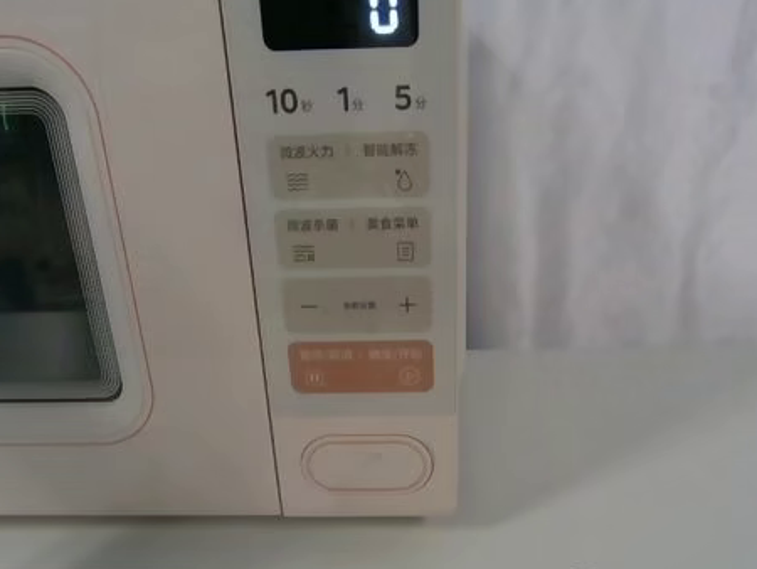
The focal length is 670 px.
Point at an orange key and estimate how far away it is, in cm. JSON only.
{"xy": [359, 366], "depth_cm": 27.4}
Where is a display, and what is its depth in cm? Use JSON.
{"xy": [338, 7], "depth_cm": 22.0}
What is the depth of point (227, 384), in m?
0.280
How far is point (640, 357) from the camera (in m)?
0.504
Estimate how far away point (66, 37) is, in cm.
22.7
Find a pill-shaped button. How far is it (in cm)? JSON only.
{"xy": [367, 467], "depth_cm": 29.4}
